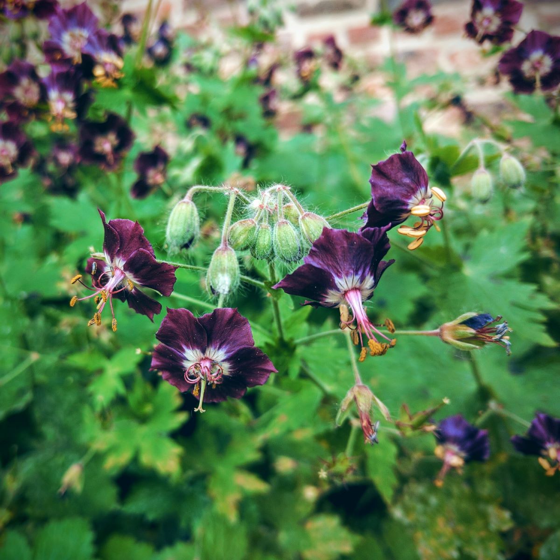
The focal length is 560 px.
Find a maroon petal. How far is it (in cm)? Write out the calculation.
Pixel: (150, 272)
Endpoints: (127, 258), (173, 285)
Size in pixels = √((173 - 127)² + (285 - 258)²) = 53 px
Actual size ≈ 1.0 cm
Depth = focal length · actual size / size in pixels = 560 · 1.0 / 53 = 10.6 cm
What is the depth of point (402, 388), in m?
0.163
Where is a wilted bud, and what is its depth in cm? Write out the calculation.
Pixel: (475, 332)
Endpoints: (439, 331), (510, 331)
Size in pixels = 510 - 439 = 71 px
Actual size ≈ 1.4 cm
Depth = focal length · actual size / size in pixels = 560 · 1.4 / 71 = 11.0 cm
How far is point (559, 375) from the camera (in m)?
0.161
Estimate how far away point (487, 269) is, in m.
0.161
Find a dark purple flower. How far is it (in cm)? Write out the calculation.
Pixel: (344, 276)
Endpoints: (332, 229), (364, 358)
Size in pixels = √((364 - 332)² + (358 - 229)²) = 133 px
Actual size ≈ 2.5 cm
Depth = focal length · actual size / size in pixels = 560 · 2.5 / 133 = 10.5 cm
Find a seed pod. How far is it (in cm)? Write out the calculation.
Pixel: (182, 227)
Endpoints: (174, 254), (190, 199)
Size in pixels = √((190 - 174)² + (254 - 199)²) = 57 px
Actual size ≈ 1.2 cm
Depth = focal length · actual size / size in pixels = 560 · 1.2 / 57 = 11.8 cm
